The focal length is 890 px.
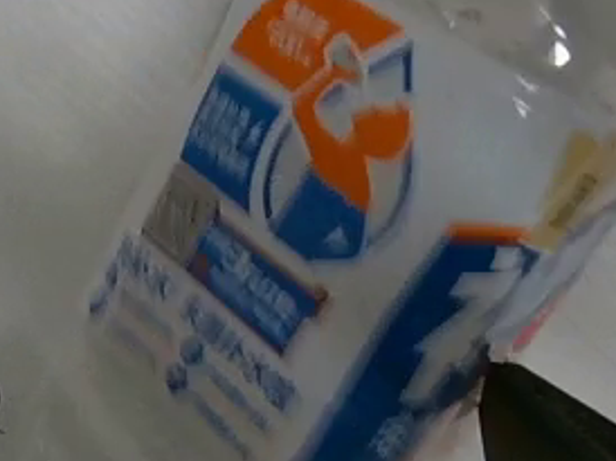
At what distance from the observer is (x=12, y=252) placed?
0.636 feet

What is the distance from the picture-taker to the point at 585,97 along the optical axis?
0.122 m

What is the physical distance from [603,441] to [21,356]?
0.460ft

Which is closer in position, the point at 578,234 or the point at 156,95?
the point at 578,234

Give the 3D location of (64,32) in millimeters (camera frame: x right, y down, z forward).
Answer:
(-50, -40, 181)

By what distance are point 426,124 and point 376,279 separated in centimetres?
2.3

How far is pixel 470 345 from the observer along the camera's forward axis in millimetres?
131

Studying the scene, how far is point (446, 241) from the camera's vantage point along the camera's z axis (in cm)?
12.3

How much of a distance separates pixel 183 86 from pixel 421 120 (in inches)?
3.03

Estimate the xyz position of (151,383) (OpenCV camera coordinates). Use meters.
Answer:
(-0.025, 0.025, 0.139)

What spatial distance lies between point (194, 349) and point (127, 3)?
8.1cm

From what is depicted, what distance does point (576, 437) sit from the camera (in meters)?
0.105

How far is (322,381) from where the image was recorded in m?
0.131

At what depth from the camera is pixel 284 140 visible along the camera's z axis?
123 millimetres

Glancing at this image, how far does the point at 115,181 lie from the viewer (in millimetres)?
189

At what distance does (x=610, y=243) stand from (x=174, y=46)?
3.95 inches

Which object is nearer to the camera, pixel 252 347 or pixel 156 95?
pixel 252 347

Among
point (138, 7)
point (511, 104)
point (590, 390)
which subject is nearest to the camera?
point (511, 104)

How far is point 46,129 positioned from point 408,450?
10.2 cm

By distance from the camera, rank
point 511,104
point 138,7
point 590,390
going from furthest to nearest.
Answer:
1. point 590,390
2. point 138,7
3. point 511,104

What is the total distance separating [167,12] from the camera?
179 mm

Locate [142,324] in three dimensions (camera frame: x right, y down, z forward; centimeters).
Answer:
(-2.5, 1.5, 13.4)
